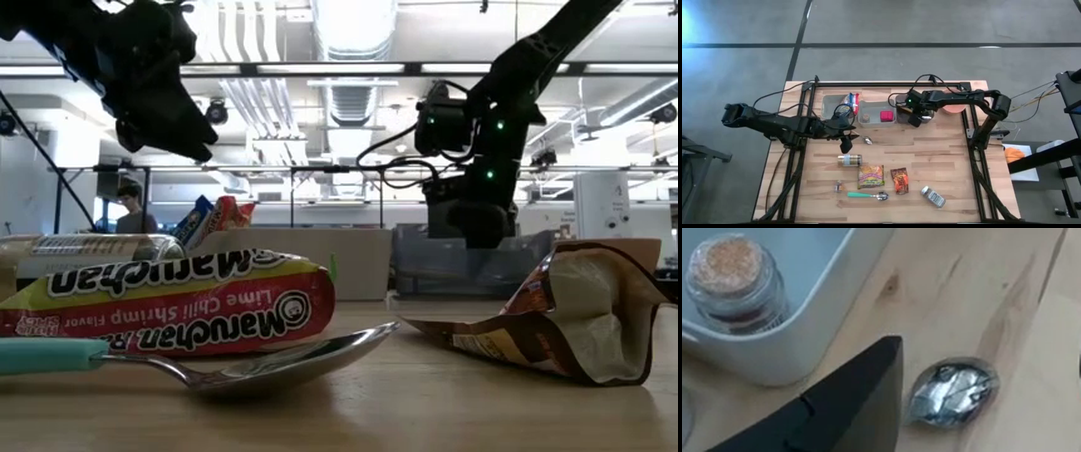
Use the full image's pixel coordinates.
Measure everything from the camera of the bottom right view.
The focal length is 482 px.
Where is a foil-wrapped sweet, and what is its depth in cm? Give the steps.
Position in the image: (951, 392)
Opposite edges: (951, 357), (951, 428)
Span in the image = 428 - 357 = 71 px
True span ~ 3.7 cm
Depth = focal length * true span / span in the image = 482 * 3.7 / 71 = 25.1 cm
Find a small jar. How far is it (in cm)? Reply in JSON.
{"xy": [734, 280], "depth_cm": 20.3}
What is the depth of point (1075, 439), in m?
0.250
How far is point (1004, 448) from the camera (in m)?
0.244
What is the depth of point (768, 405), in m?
0.240
